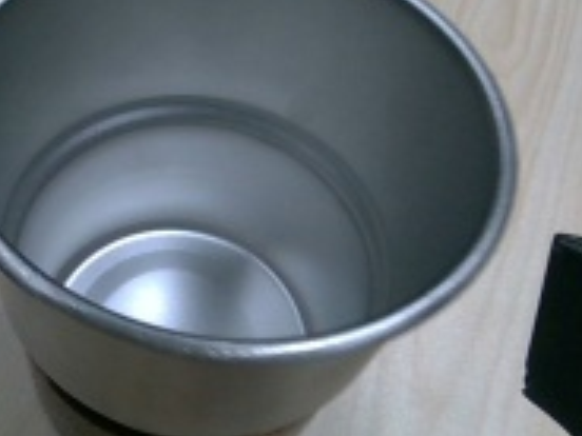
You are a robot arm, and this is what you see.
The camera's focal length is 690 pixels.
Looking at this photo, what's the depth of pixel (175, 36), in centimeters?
13.3 cm

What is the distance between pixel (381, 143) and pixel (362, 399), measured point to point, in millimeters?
65 mm

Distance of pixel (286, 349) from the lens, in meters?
0.075 m

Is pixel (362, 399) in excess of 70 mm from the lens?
Yes

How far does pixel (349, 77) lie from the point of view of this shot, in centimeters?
13.3 cm

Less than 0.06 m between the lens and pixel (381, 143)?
No

